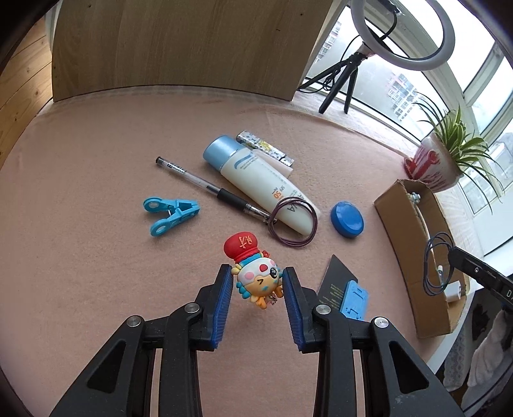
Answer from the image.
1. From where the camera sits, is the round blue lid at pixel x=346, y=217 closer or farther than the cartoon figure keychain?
Farther
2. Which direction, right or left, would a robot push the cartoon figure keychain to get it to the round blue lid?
Right
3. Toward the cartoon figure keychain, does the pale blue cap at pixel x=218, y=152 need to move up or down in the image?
Down
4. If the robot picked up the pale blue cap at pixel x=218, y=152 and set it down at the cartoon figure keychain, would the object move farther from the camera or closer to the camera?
Closer
